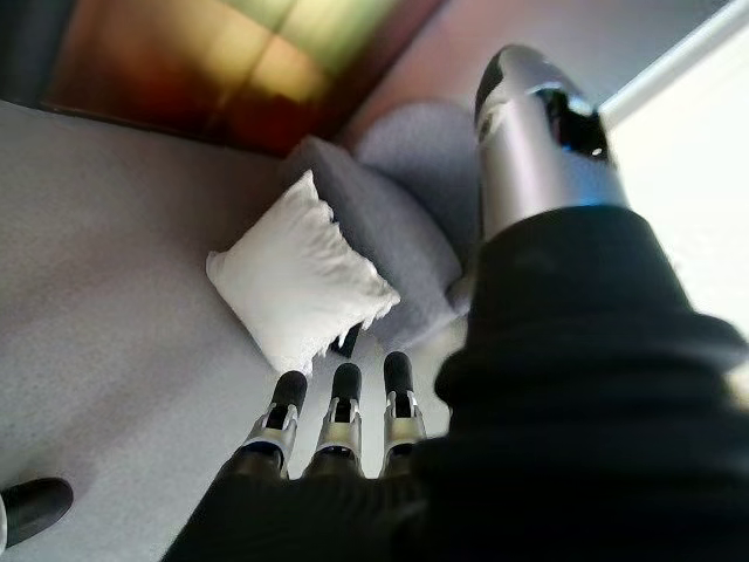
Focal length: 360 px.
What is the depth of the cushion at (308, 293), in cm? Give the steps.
Real span ≈ 34.4 cm
Opposite edges: (257, 222), (340, 336)
Span in the image = √((340 - 257)² + (336 - 222)²) = 141 px
Distance from the camera = focal length × real span / span in the image = 360 × 34.4 / 141 = 87.8 cm
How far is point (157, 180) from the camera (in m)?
1.00
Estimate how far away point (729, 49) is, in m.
1.44
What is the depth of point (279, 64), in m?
1.25
